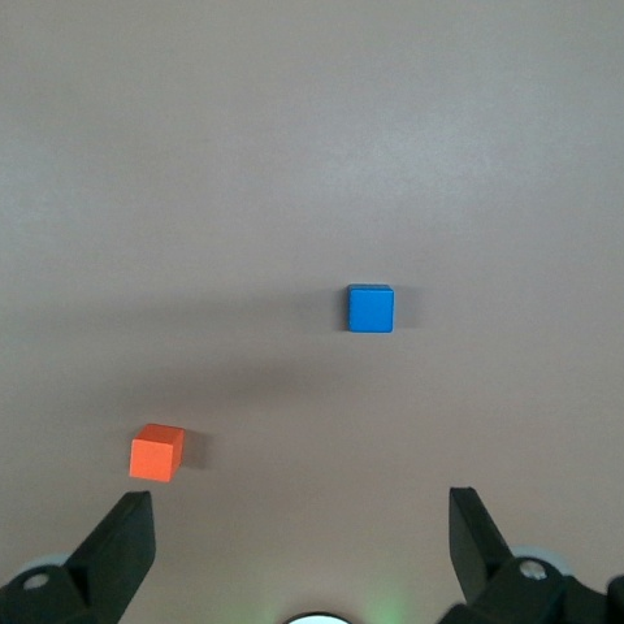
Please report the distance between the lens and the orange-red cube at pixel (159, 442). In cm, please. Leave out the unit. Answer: 60.3
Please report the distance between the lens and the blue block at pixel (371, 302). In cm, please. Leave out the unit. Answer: 56.6
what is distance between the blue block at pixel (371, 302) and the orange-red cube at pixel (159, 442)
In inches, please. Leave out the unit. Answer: 12.0
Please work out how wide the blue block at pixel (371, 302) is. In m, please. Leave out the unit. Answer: 0.050
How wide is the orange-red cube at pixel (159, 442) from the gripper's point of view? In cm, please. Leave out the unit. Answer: 6.0
